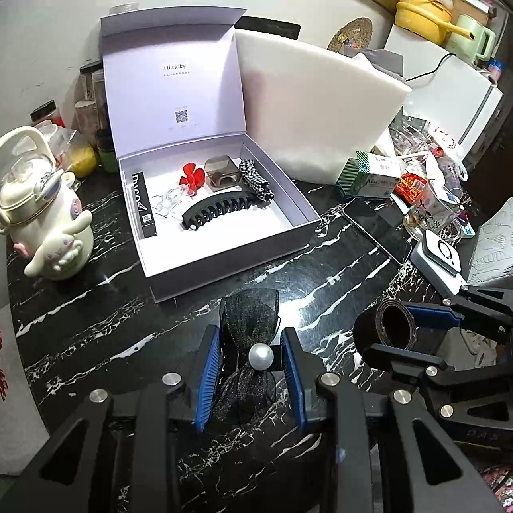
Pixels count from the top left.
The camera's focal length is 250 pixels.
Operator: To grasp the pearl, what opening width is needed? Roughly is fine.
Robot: about 1 centimeter
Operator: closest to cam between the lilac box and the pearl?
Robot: the pearl
